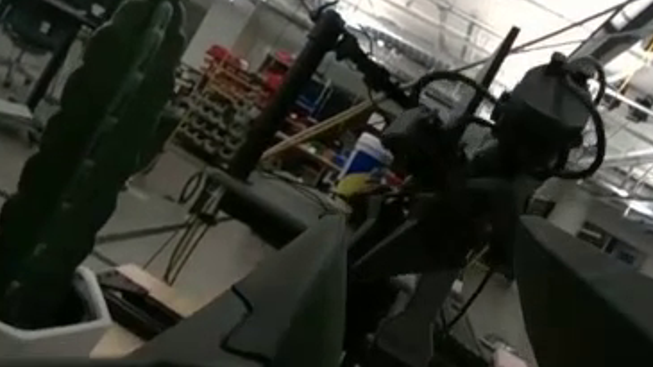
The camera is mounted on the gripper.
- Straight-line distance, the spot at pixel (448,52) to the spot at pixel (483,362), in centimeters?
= 389.7
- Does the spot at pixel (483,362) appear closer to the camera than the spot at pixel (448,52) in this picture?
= yes
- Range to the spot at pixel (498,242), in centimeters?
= 40.5
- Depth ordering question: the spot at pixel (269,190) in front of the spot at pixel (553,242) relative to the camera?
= no
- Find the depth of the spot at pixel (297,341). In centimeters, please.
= 6.8
